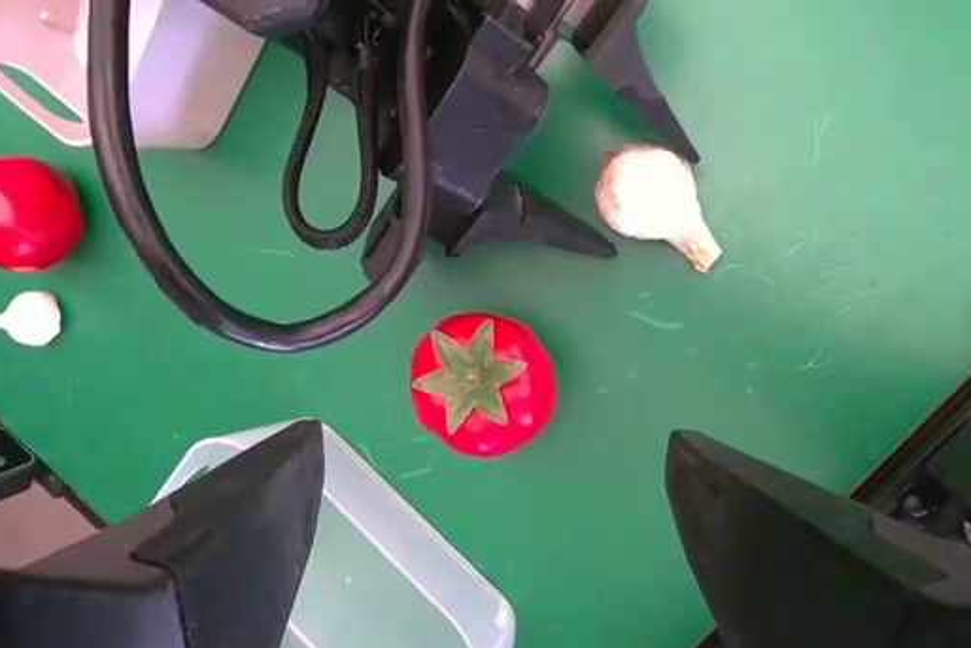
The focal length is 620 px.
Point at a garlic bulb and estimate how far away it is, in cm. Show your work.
Pixel: (650, 206)
Opposite edges: (648, 238), (685, 161)
Apparent size = √((685 - 648)² + (238 - 161)²) = 85 px
Real size ≈ 3.4 cm
Depth = focal length × real size / apparent size = 620 × 3.4 / 85 = 24.8 cm
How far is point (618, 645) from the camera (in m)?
0.32
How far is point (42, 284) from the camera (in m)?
0.42
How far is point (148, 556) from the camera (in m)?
0.06
